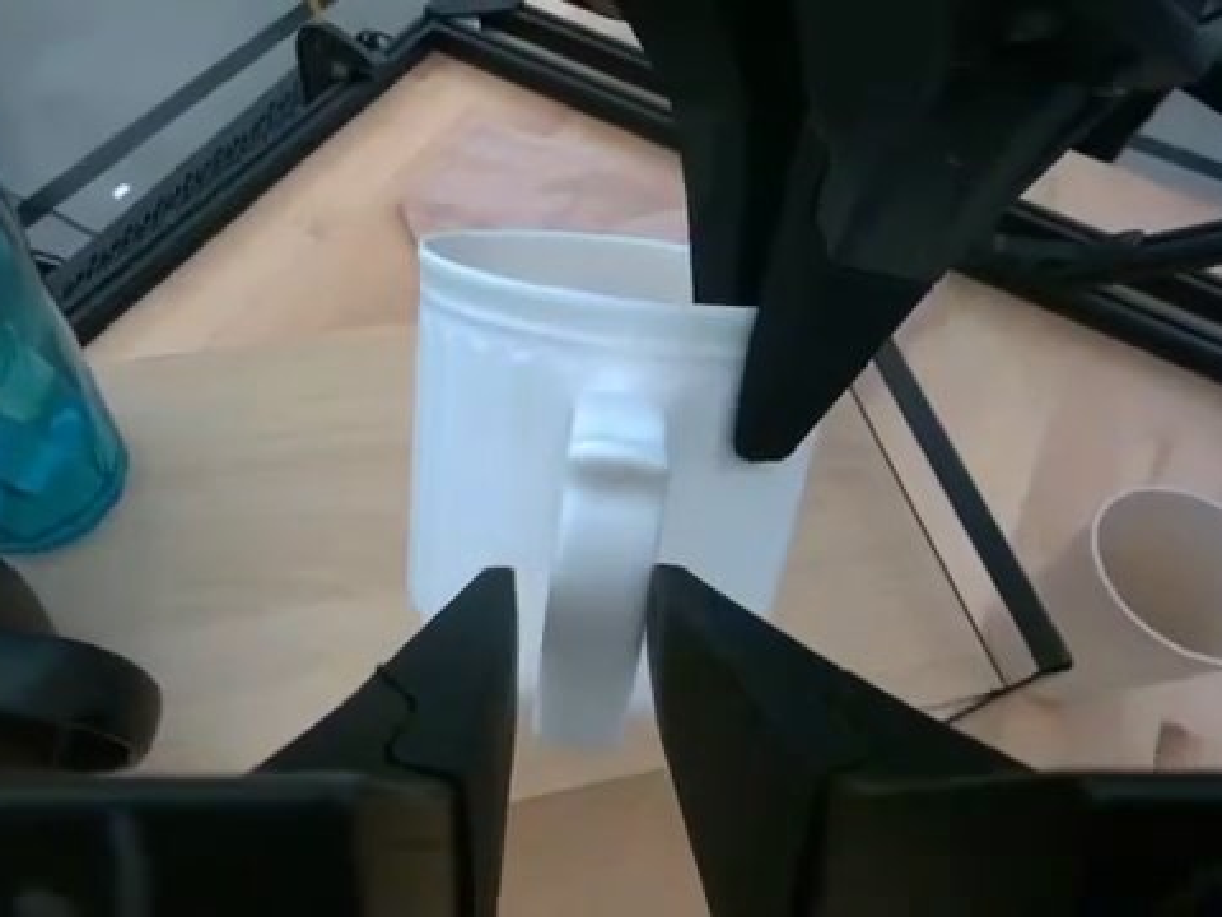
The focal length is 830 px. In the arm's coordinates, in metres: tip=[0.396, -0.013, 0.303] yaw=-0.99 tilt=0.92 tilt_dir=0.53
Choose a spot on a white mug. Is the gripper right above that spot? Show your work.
White mug: pixel (576, 510)
Spot straight below the gripper: (574, 636)
Gap right in the picture ~ -0.001 m
Gap up in the picture ~ 0.014 m
Picture right, in the arm's axes = (cos(yaw), sin(yaw)) = (cos(-0.99), sin(-0.99)) = (0.549, -0.836)
Picture up, in the arm's axes = (-sin(yaw), cos(yaw)) = (0.836, 0.549)
Move = gap right * picture right + gap up * picture up = -0.001 * (0.549, -0.836) + 0.014 * (0.836, 0.549) = (0.011, 0.009) m
New position = tip + move = (0.396, -0.013) + (0.011, 0.009) = (0.407, -0.004) m
Distance to move = sqrt(0.011**2 + 0.009**2) = 0.014 m
Lined up (within 0.02 m)? 0.014 < 0.02, so yes
